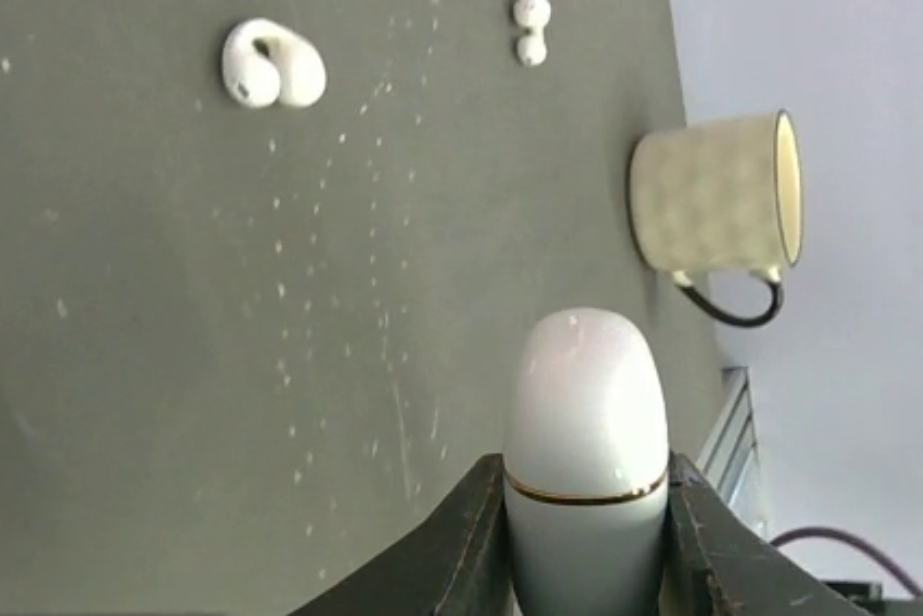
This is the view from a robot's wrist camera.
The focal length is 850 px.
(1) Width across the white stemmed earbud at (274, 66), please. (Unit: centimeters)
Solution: 2.6cm
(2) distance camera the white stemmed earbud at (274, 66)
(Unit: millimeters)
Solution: 217mm
